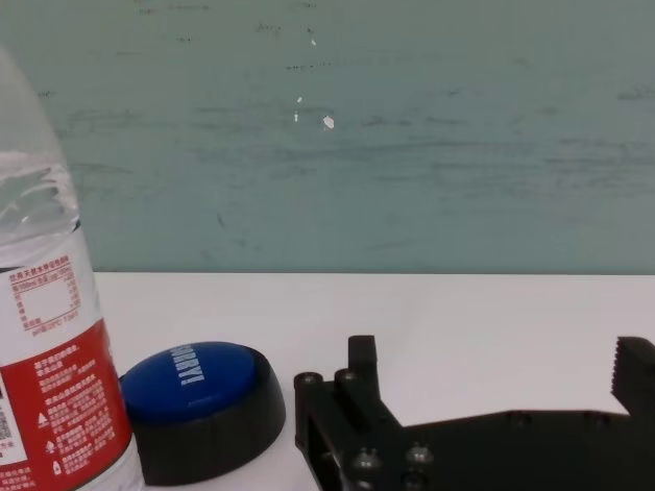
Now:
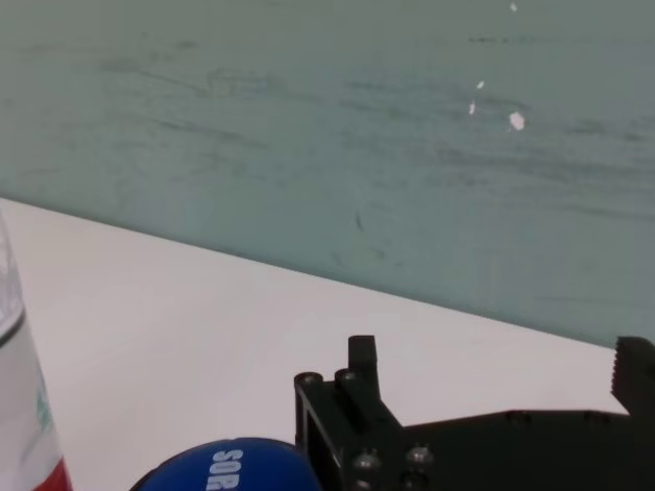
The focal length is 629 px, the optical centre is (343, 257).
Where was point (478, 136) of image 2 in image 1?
[302, 137]
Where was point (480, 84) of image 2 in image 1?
[299, 99]
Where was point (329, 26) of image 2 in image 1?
[174, 68]
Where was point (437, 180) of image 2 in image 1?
[278, 175]
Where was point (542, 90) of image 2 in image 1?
[341, 99]
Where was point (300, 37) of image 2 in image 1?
[151, 78]
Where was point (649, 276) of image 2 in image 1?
[432, 218]
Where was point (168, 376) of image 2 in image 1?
hidden
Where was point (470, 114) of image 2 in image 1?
[295, 121]
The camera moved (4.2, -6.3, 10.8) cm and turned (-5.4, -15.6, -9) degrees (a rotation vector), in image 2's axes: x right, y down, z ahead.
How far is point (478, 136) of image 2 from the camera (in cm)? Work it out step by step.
Match in image 1: (302, 137)
Lens distortion: small
Without the rotation = (302, 137) rotated by (5.4, 15.6, 9) degrees = (501, 79)
Shift in y = 79 - 136 = -57 px
Pixels from centre = 79 - 257 = -178 px
Depth = (focal length * move down - pixels from centre * move ahead) / shift = (629 * (-6.3) - (-178) * 10.8) / (-57) = (-3962.7 - (-1922.4)) / (-57) = -2040.3 / (-57) = 35.8 cm
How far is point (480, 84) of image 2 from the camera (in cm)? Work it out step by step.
Match in image 1: (299, 99)
Lens distortion: small
Without the rotation = (299, 99) rotated by (5.4, 15.6, 9) degrees = (505, 38)
Shift in y = 38 - 84 = -46 px
Pixels from centre = 38 - 257 = -219 px
Depth = (focal length * move down - pixels from centre * move ahead) / shift = (629 * (-6.3) - (-219) * 10.8) / (-46) = (-3962.7 - (-2365.2)) / (-46) = -1597.5 / (-46) = 34.7 cm
